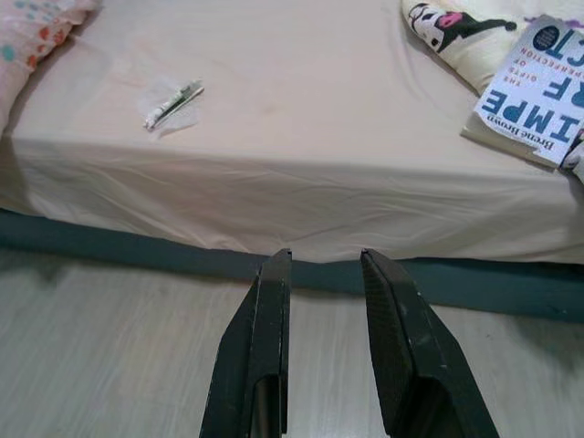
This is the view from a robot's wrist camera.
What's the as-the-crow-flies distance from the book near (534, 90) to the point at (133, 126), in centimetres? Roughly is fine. 63
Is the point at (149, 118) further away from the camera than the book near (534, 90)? Yep
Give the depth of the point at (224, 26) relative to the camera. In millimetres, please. 844
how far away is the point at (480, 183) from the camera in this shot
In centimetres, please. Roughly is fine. 54
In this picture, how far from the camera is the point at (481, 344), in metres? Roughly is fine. 0.80
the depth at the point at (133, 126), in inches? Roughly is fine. 25
